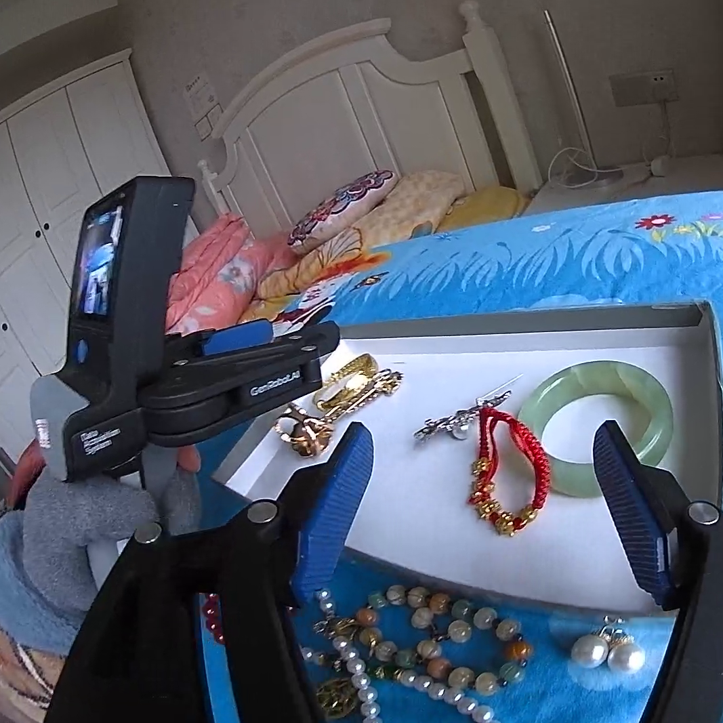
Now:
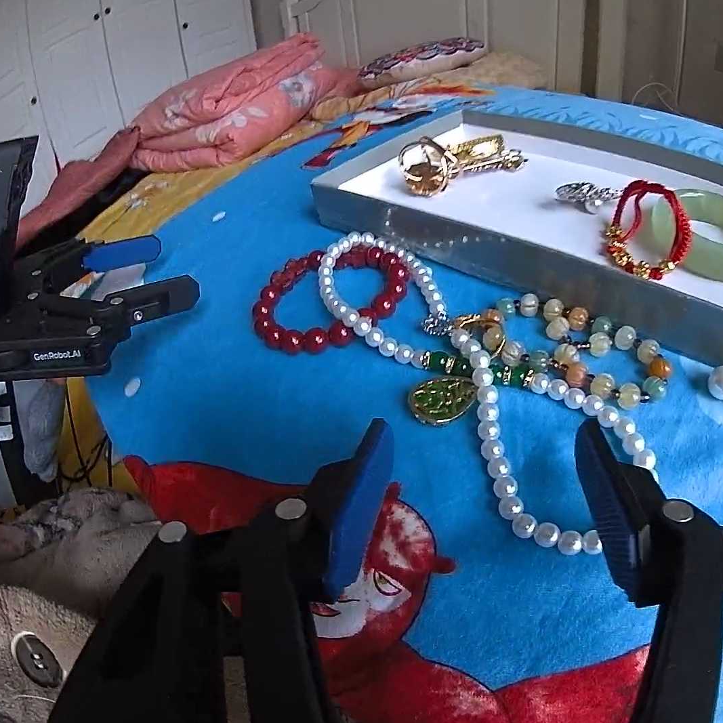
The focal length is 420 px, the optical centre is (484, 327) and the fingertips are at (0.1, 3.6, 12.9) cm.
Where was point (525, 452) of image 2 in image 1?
out of view
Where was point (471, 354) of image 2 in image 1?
[349, 661]
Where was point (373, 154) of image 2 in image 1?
[255, 428]
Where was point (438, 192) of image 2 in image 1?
[323, 450]
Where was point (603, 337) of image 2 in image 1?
[461, 624]
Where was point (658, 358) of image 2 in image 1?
[517, 638]
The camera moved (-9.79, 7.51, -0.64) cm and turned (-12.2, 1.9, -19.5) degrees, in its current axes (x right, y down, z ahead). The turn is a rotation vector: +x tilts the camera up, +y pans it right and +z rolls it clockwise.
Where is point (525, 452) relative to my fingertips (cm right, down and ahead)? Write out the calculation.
In image 1: out of view, so can't triangulate
Depth ≈ 13.8 cm
Right of the camera ≈ 1.4 cm
Down from the camera ≈ 4.3 cm
From the fingertips = (right, down, depth) - fingertips = (1.4, 4.3, 13.8) - (0.1, 3.6, 12.9) = (1.3, 0.7, 0.9) cm
Would the fingertips close on that exact spot? maybe
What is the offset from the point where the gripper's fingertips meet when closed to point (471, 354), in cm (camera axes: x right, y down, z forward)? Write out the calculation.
In image 1: (349, 661)
Lens distortion: too large to triangulate
Depth ≈ 15.8 cm
Right of the camera = (x - centre x) * depth / focal length = (471 - 484) * 15.8 / 420 = -0.5 cm
Down from the camera = (y - centre y) * depth / focal length = (354 - 327) * 15.8 / 420 = 1.0 cm
From the fingertips = (right, down, depth) - fingertips = (-0.5, 1.0, 15.8) - (0.1, 3.6, 12.9) = (-0.6, -2.6, 2.9) cm
Would the fingertips close on that exact spot? no
